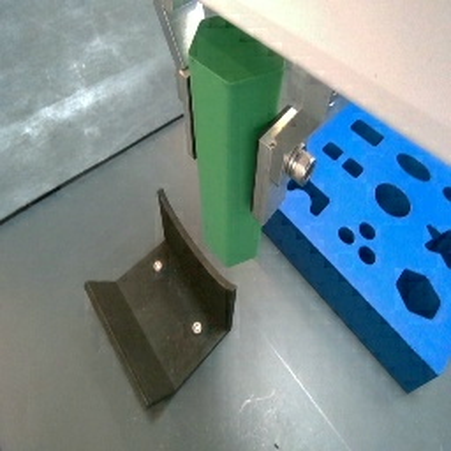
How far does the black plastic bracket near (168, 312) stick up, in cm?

6.3

